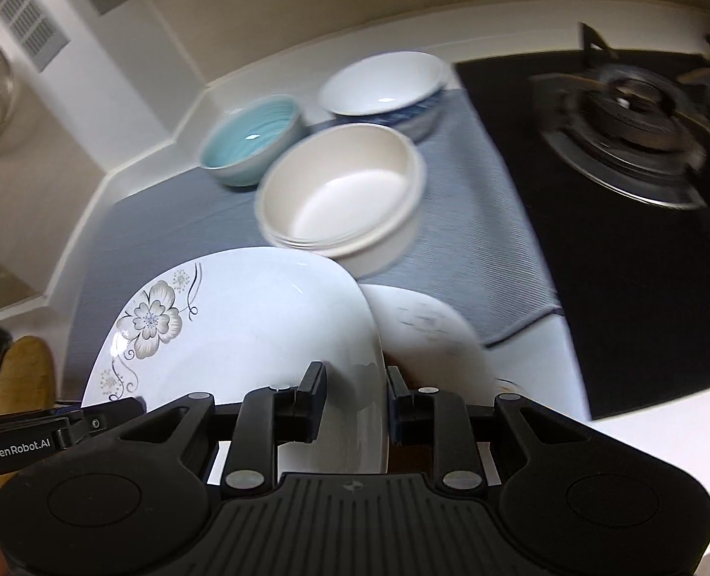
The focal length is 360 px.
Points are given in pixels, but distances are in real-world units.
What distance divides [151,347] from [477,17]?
0.531 m

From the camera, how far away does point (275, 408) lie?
9.2 centimetres

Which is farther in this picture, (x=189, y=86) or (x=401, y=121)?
(x=189, y=86)

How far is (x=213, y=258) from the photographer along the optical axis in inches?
7.61

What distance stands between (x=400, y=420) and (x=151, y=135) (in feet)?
1.634

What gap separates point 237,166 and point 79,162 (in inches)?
12.54

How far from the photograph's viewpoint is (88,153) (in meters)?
0.425

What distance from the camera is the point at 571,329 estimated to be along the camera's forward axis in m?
0.190

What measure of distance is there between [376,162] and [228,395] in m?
0.217

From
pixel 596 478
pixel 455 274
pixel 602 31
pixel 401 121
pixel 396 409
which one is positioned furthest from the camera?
pixel 602 31

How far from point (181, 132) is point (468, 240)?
0.414 meters

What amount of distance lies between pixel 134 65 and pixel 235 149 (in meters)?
0.200

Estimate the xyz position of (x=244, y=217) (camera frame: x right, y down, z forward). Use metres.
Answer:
(-0.107, -0.068, 0.346)

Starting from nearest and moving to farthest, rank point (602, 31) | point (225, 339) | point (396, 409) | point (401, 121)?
point (396, 409) < point (225, 339) < point (401, 121) < point (602, 31)

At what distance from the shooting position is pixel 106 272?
15.12 inches

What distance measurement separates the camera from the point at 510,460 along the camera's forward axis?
0.071m

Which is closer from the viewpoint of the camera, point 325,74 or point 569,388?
point 569,388

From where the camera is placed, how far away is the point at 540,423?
0.075 m

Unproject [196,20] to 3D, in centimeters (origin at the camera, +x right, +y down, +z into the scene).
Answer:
(-23.2, -38.9, 39.9)

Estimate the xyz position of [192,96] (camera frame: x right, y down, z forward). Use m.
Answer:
(-0.246, -0.288, 0.467)

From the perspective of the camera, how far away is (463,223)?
25.3 centimetres

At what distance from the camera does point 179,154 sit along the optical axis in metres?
0.441
